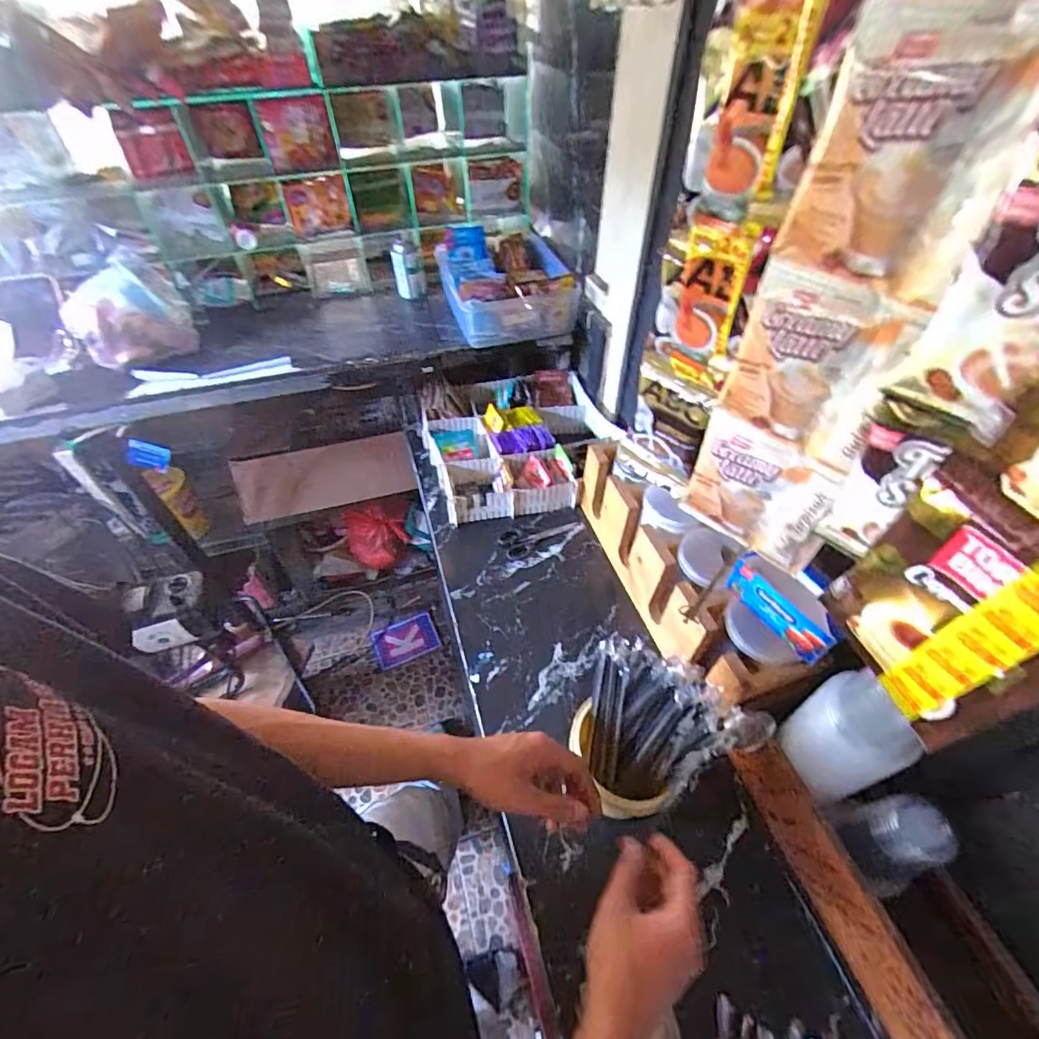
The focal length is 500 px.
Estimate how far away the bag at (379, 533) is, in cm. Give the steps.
Endpoints: (374, 503), (374, 572)
Actual span ≈ 21.1 cm
Apparent span = 572 - 503 = 69 px
Depth = focal length * actual span / apparent span = 500 * 21.1 / 69 = 152.9 cm
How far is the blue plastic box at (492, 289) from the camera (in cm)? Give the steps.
Endpoints: (441, 286), (577, 286)
Actual span ≈ 29.3 cm
Apparent span = 577 - 441 = 136 px
Depth = focal length * actual span / apparent span = 500 * 29.3 / 136 = 107.7 cm
